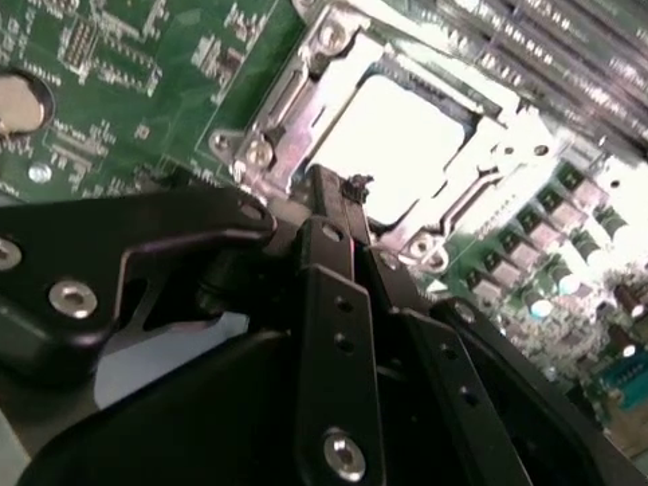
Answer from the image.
Q: From this vantage point, how far off is the surface at (472, 454)?
A: around 7.3 centimeters
Q: From this vantage point, how far off is the surface at (444, 24)?
A: around 16.0 centimeters
Q: From this vantage point, how far off is the surface at (156, 402)?
A: around 6.7 centimeters
Q: From this vantage point, how far off is the surface at (448, 167)?
A: around 18.1 centimeters
Q: From this vantage point, how far off is the surface at (150, 62)?
A: around 16.7 centimeters
Q: From this vantage point, how far off is the surface at (27, 87)?
A: around 16.4 centimeters
Q: Camera-to-surface at (145, 144) range?
A: around 18.3 centimeters
